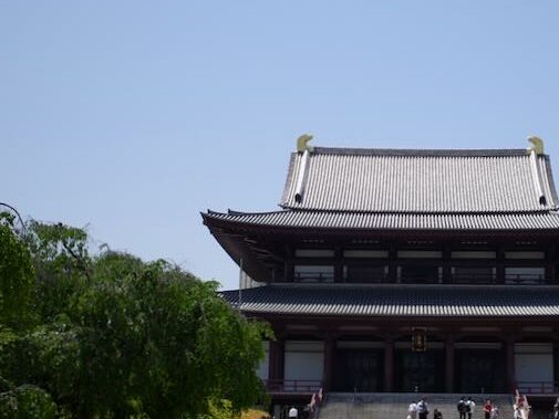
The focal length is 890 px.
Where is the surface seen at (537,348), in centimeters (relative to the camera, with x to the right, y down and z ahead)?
(1140, 622, 3847)

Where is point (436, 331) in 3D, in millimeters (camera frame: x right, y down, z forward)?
(6778, 5282, 38121)

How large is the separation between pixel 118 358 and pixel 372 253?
2186 centimetres

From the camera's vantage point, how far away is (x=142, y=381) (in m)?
21.7

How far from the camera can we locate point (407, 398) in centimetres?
3650

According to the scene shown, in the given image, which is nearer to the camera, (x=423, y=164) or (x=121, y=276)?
(x=121, y=276)

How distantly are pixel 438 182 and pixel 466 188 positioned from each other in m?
1.61

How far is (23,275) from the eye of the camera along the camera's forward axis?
1440 cm

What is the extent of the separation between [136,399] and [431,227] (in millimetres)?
20055

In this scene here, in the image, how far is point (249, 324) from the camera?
2647cm

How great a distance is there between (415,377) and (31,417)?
91.6 ft

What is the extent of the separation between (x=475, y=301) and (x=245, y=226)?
10.7 meters

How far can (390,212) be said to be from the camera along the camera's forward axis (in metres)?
43.4

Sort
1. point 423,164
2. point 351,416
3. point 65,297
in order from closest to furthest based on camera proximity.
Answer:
point 65,297 < point 351,416 < point 423,164

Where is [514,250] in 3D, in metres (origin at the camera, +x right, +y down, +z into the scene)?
(11.01, 1.94, 41.01)

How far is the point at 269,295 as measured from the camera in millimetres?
39709

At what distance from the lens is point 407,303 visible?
38324 mm

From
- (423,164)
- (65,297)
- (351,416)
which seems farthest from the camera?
(423,164)

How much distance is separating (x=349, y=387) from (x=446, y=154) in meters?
16.9

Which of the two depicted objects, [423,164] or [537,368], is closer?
[537,368]

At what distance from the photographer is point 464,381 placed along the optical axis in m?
39.5

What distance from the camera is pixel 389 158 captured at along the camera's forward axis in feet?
167

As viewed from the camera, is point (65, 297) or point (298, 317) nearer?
point (65, 297)
